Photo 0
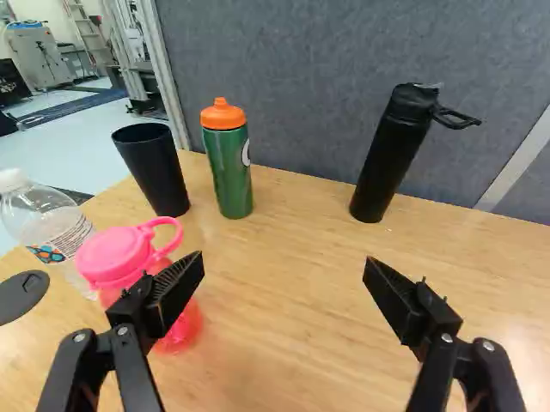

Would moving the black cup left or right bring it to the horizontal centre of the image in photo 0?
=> right
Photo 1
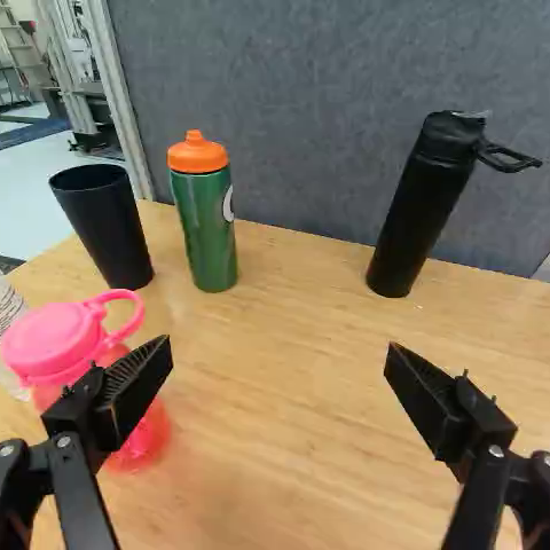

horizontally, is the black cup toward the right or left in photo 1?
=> left
